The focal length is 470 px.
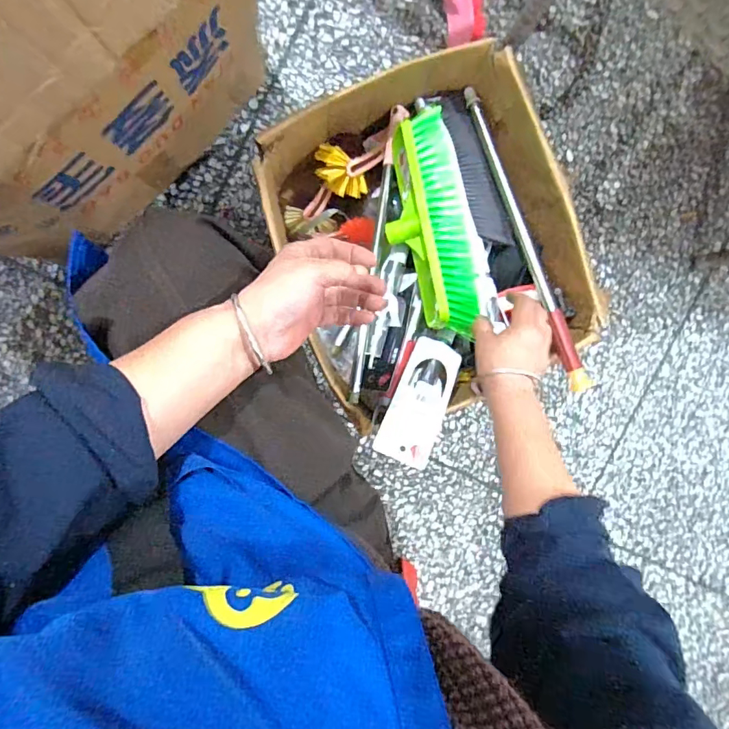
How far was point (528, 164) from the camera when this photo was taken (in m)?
0.64

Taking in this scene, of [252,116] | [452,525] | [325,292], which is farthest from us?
[452,525]

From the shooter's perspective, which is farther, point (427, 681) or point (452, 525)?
point (452, 525)

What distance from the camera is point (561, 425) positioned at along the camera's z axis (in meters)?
0.88

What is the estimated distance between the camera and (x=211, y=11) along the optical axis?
49.0cm

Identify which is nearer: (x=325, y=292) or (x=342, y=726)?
(x=342, y=726)

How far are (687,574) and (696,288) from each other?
56.8 centimetres

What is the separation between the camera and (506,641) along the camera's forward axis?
1.166ft

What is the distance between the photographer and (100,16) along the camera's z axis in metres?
0.37

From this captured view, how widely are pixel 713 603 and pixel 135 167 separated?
1.29 meters

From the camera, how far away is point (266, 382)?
14.50 inches

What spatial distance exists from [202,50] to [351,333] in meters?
0.37

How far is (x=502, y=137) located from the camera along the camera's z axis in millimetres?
671

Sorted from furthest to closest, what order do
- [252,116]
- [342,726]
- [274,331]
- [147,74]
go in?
[252,116]
[147,74]
[274,331]
[342,726]

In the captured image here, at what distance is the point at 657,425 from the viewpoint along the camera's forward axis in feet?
2.94

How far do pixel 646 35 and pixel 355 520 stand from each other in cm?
94.9

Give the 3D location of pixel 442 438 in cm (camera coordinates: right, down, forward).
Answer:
(14.3, 13.5, 86.0)

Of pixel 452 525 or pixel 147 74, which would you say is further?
pixel 452 525

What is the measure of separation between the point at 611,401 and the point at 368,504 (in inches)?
25.28

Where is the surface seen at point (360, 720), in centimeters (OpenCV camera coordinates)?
(-0.1, 12.5, 16.7)

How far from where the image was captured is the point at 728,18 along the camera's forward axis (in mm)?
466

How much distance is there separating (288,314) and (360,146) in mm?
432

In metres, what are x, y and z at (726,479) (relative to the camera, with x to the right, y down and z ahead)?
(0.713, 0.227, 0.920)
